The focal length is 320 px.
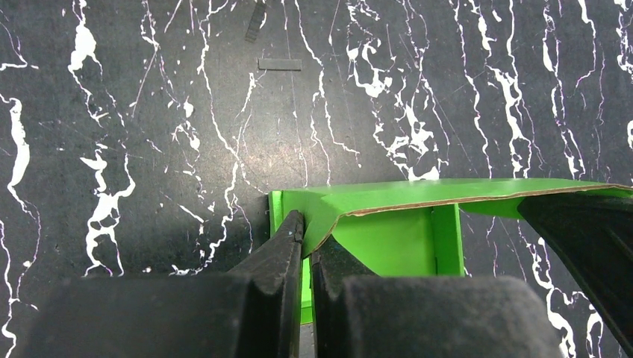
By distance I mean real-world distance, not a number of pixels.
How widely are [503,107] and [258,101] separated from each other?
209 mm

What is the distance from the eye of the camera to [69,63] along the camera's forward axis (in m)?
0.187

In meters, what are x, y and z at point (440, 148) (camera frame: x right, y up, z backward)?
(0.102, 0.026, -0.255)

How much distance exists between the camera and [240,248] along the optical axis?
8.17 inches

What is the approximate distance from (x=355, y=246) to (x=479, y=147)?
0.449 ft

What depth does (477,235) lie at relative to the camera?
0.259 meters

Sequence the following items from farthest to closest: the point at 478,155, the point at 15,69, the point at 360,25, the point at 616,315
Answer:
the point at 478,155
the point at 360,25
the point at 15,69
the point at 616,315

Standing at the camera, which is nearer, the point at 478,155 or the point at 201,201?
the point at 201,201

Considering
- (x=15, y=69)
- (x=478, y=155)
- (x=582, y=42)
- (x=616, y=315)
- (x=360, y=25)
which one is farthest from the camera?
(x=582, y=42)

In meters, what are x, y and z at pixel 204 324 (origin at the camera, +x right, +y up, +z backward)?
(-0.010, -0.014, -0.031)

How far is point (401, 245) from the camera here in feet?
0.770

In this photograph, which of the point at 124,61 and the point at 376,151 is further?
the point at 376,151

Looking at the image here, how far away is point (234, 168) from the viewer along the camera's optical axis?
21.0 cm

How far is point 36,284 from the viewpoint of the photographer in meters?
0.176

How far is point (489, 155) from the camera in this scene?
268 millimetres

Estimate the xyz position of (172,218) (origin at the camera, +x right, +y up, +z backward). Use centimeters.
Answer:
(-8.5, -2.2, -19.7)

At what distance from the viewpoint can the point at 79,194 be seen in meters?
0.184

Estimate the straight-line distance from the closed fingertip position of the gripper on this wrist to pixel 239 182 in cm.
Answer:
7.7

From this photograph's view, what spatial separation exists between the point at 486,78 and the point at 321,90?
15.0 centimetres

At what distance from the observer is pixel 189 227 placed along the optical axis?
0.655ft

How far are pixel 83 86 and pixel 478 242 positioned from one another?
0.298m

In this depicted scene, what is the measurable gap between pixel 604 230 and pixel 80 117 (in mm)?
268

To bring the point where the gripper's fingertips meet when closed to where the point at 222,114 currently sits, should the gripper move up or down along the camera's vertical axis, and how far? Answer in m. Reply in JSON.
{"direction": "up", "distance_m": 0.062}

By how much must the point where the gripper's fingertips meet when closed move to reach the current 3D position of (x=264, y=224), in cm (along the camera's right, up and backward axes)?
(-2.8, -1.0, -6.3)

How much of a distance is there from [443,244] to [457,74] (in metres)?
0.140

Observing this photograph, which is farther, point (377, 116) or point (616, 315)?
point (377, 116)

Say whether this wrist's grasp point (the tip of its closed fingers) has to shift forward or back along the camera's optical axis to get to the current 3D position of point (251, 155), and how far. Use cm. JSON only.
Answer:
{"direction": "forward", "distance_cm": 6.4}
